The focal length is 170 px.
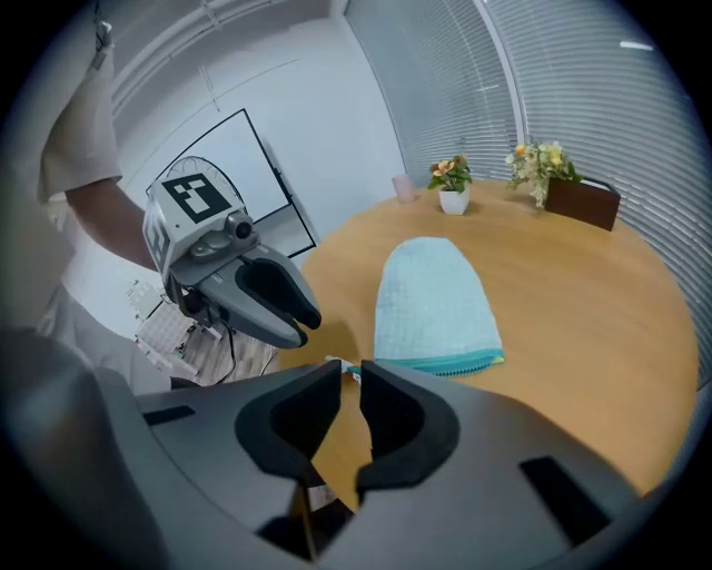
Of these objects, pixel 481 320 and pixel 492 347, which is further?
pixel 481 320

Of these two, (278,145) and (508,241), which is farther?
(278,145)

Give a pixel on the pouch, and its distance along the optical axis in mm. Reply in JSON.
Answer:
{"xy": [432, 301], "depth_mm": 207}

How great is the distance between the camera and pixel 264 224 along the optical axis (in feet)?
5.214

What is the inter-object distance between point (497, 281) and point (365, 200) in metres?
1.743

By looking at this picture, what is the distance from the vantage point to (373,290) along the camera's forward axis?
0.298m

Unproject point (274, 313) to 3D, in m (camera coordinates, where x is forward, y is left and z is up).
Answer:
(0.134, 0.069, -0.027)

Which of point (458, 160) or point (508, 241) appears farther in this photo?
point (458, 160)

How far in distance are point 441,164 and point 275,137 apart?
165.1cm

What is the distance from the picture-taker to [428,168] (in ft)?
3.843

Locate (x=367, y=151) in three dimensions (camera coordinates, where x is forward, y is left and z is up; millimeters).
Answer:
(1431, -125, 1289)

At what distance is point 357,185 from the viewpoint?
161.1 centimetres

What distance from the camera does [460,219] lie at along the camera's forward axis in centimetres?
38.5

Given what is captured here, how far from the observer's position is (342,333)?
25.0 centimetres

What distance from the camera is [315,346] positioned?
247 mm

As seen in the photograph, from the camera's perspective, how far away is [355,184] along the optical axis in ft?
5.254

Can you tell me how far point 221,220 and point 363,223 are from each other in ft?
1.688

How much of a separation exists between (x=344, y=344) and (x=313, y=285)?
0.194 metres
